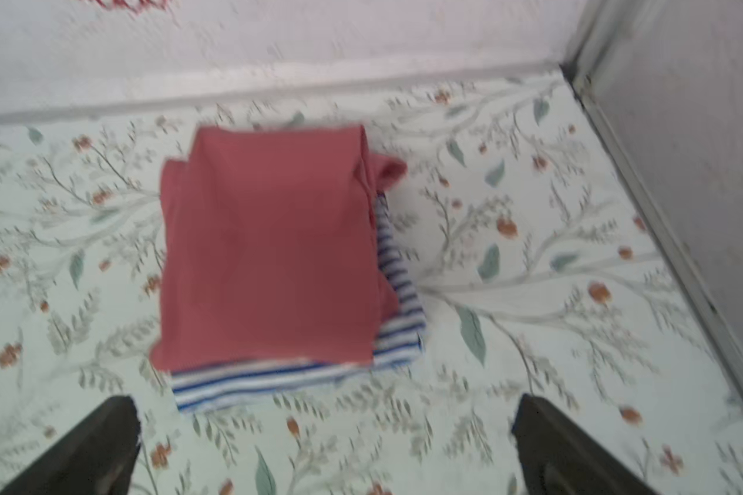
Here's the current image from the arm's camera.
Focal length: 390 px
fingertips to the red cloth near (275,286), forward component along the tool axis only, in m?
0.141 metres
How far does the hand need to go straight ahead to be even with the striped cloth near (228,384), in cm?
11.6 centimetres
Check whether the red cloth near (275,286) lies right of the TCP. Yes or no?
no
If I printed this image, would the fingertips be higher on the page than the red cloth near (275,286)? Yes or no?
no
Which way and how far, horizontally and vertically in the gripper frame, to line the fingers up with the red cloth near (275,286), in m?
left: 0.032 metres / down: 0.076 metres
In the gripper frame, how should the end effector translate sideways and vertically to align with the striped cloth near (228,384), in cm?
left: 6.3 centimetres / down: 13.1 centimetres
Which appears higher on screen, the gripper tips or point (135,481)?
the gripper tips
